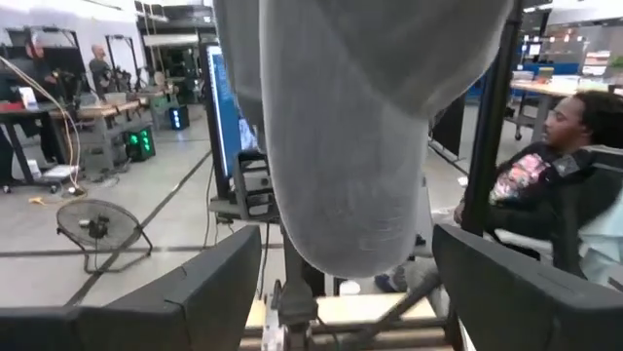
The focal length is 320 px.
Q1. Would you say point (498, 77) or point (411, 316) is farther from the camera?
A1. Point (411, 316) is farther.

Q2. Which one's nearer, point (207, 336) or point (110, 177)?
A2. Going with point (207, 336).

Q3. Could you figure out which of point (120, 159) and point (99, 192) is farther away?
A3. Point (120, 159) is further away.

